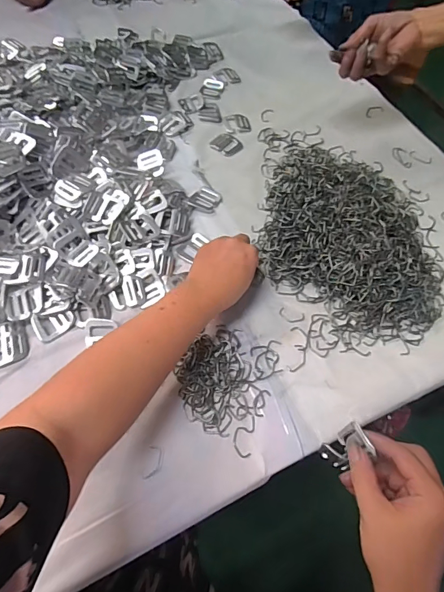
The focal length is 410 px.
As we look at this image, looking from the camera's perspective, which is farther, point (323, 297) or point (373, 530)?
point (323, 297)

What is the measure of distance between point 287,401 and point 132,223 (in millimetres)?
300

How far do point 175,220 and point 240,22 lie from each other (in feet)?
1.904

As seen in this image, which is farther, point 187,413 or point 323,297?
point 323,297

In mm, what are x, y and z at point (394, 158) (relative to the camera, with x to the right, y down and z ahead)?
(285, -228, 676)

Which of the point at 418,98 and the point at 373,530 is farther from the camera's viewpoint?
the point at 418,98

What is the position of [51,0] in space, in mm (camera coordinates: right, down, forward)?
(-374, -649, 895)

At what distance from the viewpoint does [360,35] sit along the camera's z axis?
595 millimetres

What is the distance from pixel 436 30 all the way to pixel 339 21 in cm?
40.8

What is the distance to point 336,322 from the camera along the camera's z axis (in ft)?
1.695

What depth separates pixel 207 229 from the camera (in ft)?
1.911

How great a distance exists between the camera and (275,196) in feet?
1.987

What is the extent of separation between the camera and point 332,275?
20.65 inches

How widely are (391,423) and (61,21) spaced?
1338 mm

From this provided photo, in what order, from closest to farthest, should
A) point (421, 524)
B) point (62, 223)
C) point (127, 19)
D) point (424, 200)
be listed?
1. point (421, 524)
2. point (62, 223)
3. point (424, 200)
4. point (127, 19)

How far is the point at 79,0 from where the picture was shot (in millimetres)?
894

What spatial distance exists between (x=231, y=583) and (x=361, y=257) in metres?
0.874

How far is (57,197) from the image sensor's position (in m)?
0.532

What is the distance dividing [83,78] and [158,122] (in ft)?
0.465

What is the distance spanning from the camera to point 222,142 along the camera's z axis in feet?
2.220

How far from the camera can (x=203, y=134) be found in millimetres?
687

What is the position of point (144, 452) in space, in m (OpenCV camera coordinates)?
(-0.081, 0.165, 0.430)

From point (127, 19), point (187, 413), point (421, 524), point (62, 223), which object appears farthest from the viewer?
point (127, 19)
